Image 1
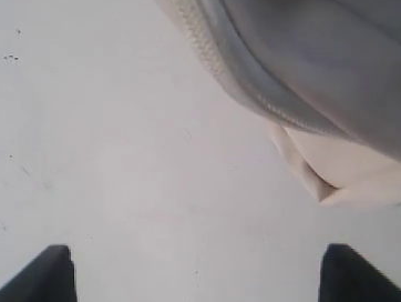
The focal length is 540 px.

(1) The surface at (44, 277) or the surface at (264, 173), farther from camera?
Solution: The surface at (264, 173)
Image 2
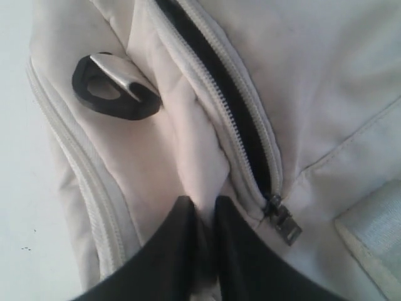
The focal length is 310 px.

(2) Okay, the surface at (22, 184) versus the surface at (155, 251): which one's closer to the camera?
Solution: The surface at (155, 251)
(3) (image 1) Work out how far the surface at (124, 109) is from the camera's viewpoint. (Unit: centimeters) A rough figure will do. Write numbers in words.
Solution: Thirty-one centimetres
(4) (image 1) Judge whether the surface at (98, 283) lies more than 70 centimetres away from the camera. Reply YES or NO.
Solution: NO
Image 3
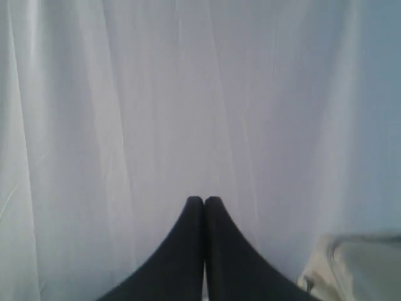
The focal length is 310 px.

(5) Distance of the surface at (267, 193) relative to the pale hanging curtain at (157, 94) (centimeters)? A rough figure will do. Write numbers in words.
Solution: Thirty-one centimetres
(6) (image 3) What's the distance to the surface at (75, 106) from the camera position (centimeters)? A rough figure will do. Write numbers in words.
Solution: Sixty-nine centimetres
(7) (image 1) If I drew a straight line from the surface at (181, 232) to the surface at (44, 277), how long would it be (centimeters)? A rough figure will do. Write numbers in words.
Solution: Twenty centimetres
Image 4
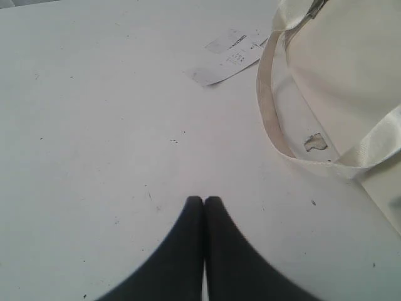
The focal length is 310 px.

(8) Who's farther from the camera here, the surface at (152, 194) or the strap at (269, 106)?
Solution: The strap at (269, 106)
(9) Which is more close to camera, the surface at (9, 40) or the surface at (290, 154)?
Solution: The surface at (290, 154)
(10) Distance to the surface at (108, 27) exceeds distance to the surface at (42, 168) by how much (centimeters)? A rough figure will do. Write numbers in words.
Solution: Twenty-three centimetres
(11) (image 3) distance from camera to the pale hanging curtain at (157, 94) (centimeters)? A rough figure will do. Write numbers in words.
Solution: Sixty-five centimetres
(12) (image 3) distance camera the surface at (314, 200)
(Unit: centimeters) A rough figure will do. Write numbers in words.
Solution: Sixty-four centimetres
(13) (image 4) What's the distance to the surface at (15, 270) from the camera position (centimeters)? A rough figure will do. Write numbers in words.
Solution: Twenty-five centimetres
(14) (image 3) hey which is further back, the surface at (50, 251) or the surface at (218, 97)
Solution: The surface at (50, 251)
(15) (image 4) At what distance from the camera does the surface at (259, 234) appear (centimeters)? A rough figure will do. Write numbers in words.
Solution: Twenty-four centimetres
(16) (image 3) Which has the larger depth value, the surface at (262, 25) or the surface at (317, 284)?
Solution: The surface at (262, 25)
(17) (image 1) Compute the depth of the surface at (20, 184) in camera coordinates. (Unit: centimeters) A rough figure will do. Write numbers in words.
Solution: Thirty-three centimetres
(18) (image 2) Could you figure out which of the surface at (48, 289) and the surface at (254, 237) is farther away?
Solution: The surface at (48, 289)
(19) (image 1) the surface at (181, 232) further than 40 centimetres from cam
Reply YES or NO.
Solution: NO
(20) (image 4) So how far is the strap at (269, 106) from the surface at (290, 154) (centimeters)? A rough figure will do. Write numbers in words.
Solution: Seven centimetres
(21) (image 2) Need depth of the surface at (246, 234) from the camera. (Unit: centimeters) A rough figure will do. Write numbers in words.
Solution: Nine centimetres
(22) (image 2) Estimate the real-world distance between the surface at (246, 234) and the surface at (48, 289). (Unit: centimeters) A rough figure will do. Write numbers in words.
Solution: Twenty-five centimetres
